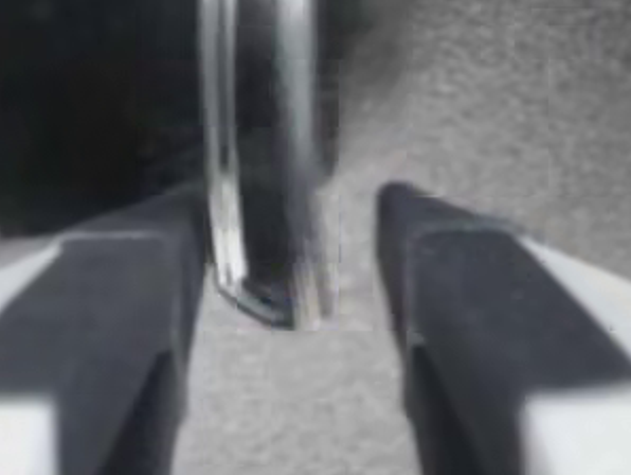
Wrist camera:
What is the depth value of pixel x=352, y=425 (millimetres)? Just the number.

192

How far does the camera sit from pixel x=394, y=41 (millimetres)? Just the number.

171

pixel x=221, y=338 further than 300 mm from cam

no

From this vantage point, how far off is pixel x=53, y=34 (millimetres)? Just the number.

158

Please report the distance between the lens and pixel x=538, y=117. In millimetres, please. Just the number.

182

